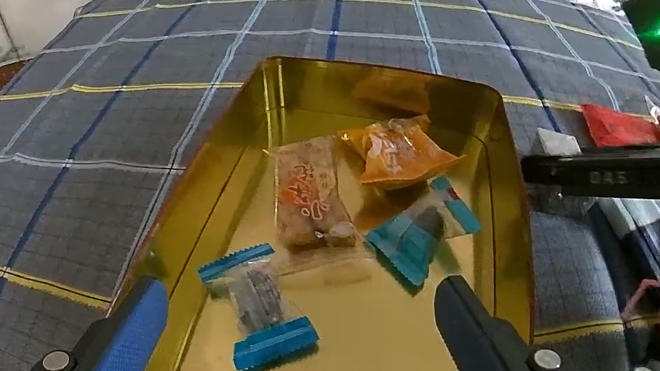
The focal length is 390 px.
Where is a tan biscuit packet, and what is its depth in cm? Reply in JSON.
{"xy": [309, 199], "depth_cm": 21.9}
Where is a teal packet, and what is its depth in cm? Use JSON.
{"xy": [420, 233], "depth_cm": 20.5}
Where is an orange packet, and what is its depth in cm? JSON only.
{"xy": [398, 155], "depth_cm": 23.6}
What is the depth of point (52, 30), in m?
1.105
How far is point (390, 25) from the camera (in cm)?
42.1
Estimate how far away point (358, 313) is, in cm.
19.4
